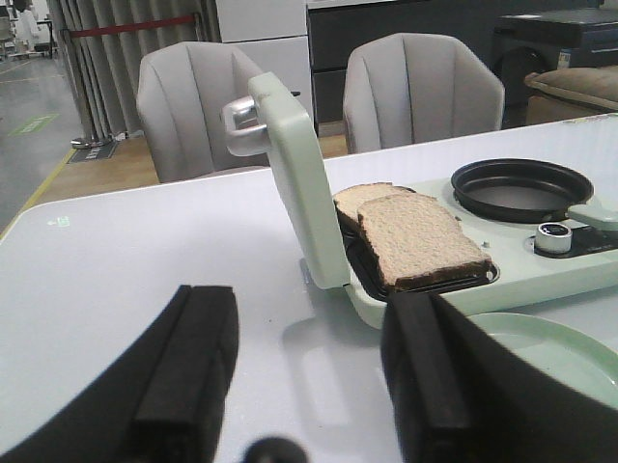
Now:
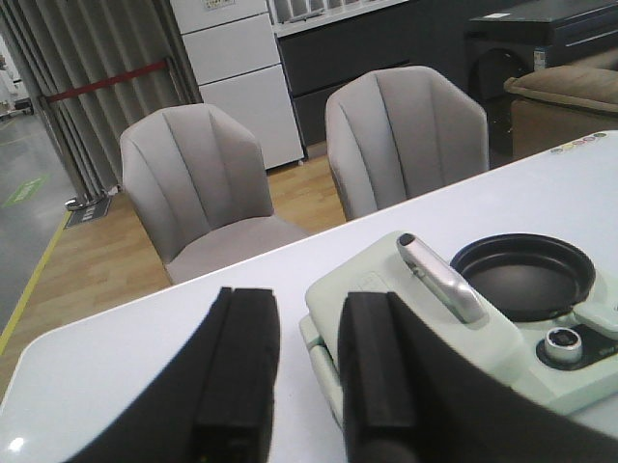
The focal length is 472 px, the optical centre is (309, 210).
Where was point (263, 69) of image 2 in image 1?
[288, 38]
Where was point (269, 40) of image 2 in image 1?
[300, 9]
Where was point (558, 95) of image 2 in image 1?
[577, 93]
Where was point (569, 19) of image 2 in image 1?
[599, 25]
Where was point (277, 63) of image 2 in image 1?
[303, 34]
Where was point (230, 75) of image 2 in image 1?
[255, 38]
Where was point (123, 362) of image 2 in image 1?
[118, 230]
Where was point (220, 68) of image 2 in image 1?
[247, 29]
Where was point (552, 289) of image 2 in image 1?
[548, 203]
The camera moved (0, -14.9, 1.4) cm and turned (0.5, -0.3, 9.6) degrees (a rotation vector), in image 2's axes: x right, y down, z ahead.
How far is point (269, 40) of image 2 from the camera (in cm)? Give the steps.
Same point in image 1: (300, 9)
Lens distortion: small
With the camera's turn undone = (300, 9) rotated by (-0.5, 0.3, -9.6) degrees = (270, 18)
Shift in y = 18 − 40 = -22 px
Pixels from centre = 18 − 210 = -192 px
Depth = (focal length × move down − pixels from centre × move ahead) / shift = (472 × (-14.9) − (-192) × 1.4) / (-22) = (-7032.8 − (-268.8)) / (-22) = -6764 / (-22) = 307.5 cm
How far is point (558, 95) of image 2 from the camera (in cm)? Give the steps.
Same point in image 1: (577, 93)
Lens distortion: small
With the camera's turn undone = (577, 93) rotated by (-0.5, 0.3, -9.6) degrees = (557, 54)
Shift in y = 54 − 95 = -41 px
Pixels from centre = 54 − 210 = -156 px
Depth = (focal length × move down − pixels from centre × move ahead) / shift = (472 × (-14.9) − (-156) × 1.4) / (-41) = (-7032.8 − (-218.4)) / (-41) = -6814.4 / (-41) = 166.2 cm
